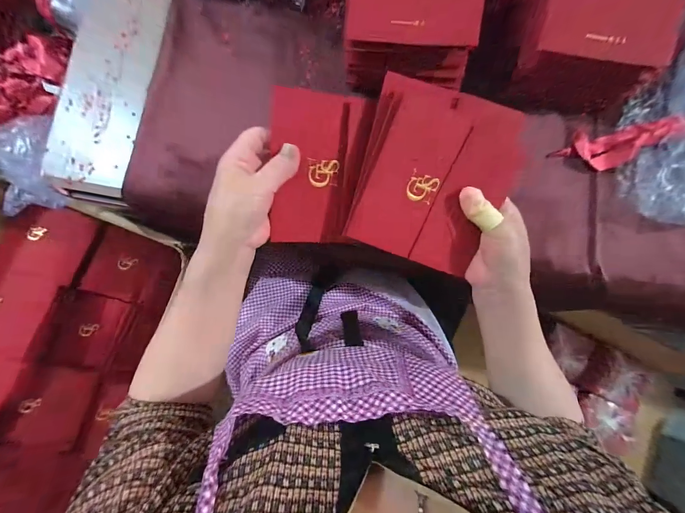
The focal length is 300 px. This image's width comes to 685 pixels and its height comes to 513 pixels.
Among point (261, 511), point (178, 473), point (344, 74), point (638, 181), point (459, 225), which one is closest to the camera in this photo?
point (261, 511)

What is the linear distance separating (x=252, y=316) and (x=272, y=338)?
0.058 m

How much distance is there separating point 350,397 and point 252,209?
0.601ft

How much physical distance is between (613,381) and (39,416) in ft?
4.365

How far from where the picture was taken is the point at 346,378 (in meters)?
0.270

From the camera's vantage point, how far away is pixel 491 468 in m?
0.195

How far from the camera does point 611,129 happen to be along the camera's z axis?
0.414m

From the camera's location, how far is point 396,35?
1.089 feet

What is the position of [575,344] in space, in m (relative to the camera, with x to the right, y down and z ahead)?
(0.664, 0.252, 0.866)

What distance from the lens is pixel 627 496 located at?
0.608ft

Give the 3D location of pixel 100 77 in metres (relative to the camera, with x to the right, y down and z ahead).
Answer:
(-0.319, -0.236, 0.400)

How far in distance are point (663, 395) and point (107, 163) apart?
1.436 metres

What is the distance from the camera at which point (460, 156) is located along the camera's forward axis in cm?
28.4

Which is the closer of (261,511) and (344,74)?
(261,511)

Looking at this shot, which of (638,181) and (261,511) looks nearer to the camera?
(261,511)

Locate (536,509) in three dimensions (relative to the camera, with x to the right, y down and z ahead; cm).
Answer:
(10.9, 14.2, 17.0)

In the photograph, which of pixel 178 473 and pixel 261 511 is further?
pixel 178 473

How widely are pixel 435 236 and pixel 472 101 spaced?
4.98 inches

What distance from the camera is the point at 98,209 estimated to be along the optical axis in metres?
0.490

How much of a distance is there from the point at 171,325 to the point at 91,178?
0.251 m

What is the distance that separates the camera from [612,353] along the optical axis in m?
0.807

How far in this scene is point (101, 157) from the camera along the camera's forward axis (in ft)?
1.290

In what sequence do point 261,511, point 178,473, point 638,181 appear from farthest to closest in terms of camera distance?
point 638,181 > point 178,473 > point 261,511
